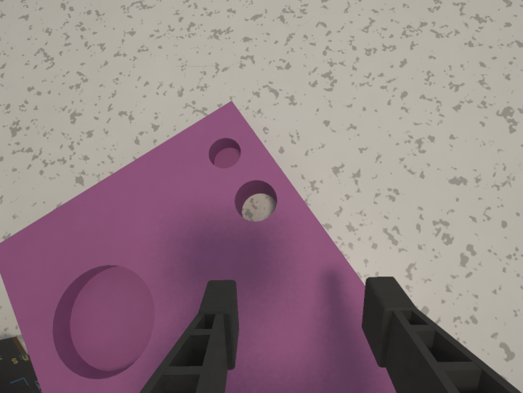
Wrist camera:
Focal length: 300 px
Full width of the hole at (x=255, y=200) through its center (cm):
2.2 cm
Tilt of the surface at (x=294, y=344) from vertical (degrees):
90 degrees
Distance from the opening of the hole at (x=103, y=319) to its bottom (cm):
1.2 cm
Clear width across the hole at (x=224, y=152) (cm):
1.8 cm
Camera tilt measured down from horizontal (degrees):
74 degrees
